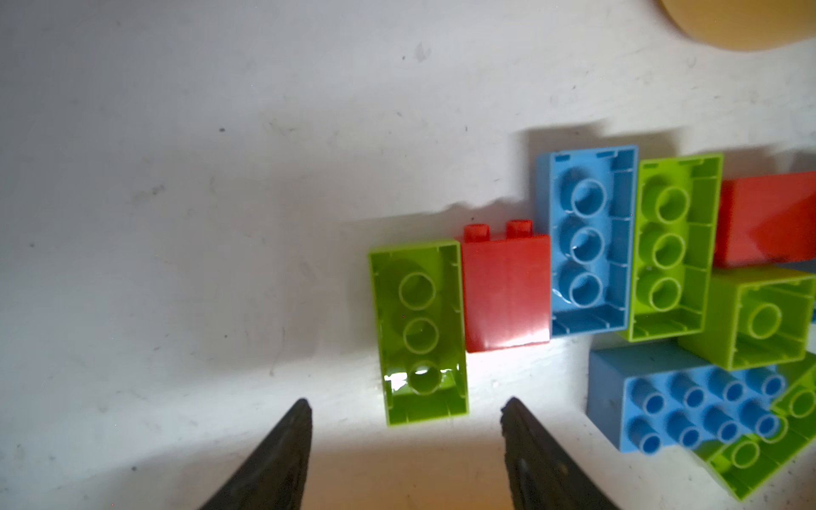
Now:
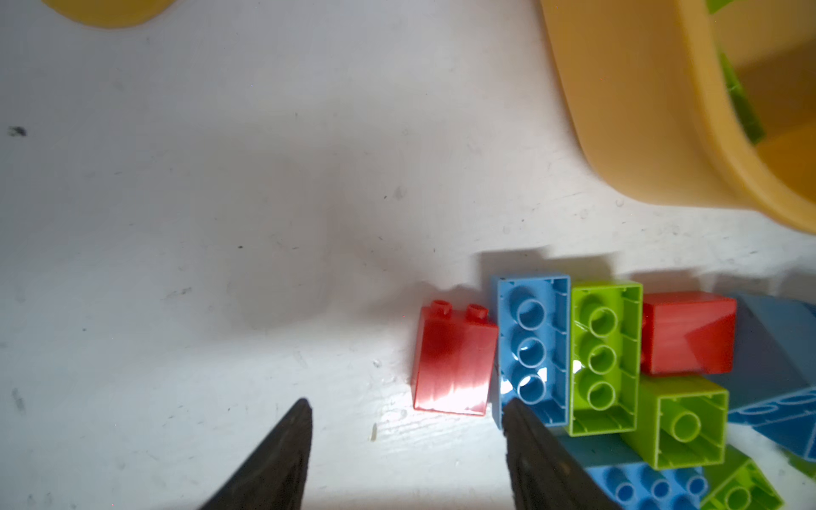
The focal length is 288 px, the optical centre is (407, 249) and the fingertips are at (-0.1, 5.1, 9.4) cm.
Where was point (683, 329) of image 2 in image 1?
[765, 210]
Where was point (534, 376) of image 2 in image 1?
[590, 275]
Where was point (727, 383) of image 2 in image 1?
[812, 270]
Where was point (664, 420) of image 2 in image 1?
[742, 314]
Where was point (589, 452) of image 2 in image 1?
[648, 360]
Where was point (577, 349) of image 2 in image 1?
[640, 240]
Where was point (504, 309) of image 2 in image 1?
[555, 199]
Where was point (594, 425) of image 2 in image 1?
[656, 328]
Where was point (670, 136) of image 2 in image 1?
out of view
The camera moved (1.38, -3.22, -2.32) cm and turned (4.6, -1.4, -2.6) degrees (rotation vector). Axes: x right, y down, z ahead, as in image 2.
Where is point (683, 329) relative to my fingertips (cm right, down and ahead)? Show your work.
In image 1: (765, 210)
Lens distortion: small
With the camera's turn undone = (765, 210) rotated by (-4.6, 1.4, 2.6) degrees = (782, 249)
Parallax in x = 782 - 683 = 99 px
Pixels from centre = 782 - 407 = 375 px
Depth = (focal length * move right - pixels from centre * move ahead) / parallax = (288 * 1.38 - 375 * (-2.32)) / 99 = (397.44 - (-870)) / 99 = 1267.44 / 99 = 12.8 cm
Right of the camera ≈ 12.3 cm
Down from the camera ≈ 3.4 cm
Offset = (right, down, depth) - fingertips = (12.3, 3.4, 12.8) - (-0.1, 5.1, 9.4) = (12.4, -1.7, 3.4) cm
Would the fingertips close on that exact spot? no
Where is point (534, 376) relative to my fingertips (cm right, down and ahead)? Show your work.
In image 1: (590, 275)
Lens distortion: small, but non-square pixels can throw off triangulation
Depth by eye ≈ 12.9 cm
Right of the camera ≈ 5.7 cm
Down from the camera ≈ 5.4 cm
Offset = (right, down, depth) - fingertips = (5.7, 5.4, 12.9) - (-0.1, 5.1, 9.4) = (5.8, 0.3, 3.5) cm
Would the fingertips close on that exact spot? no
